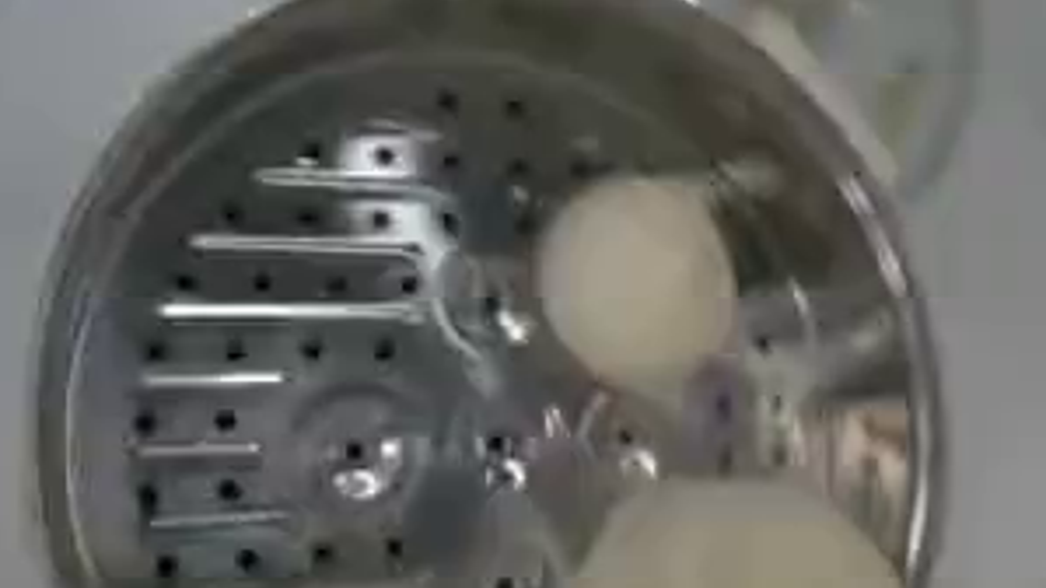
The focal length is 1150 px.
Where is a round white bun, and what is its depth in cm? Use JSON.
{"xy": [634, 278], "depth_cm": 36.5}
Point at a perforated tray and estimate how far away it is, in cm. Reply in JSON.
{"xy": [313, 460], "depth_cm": 39.3}
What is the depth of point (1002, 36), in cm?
73.0
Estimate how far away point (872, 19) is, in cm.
68.7
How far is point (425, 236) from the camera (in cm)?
41.3
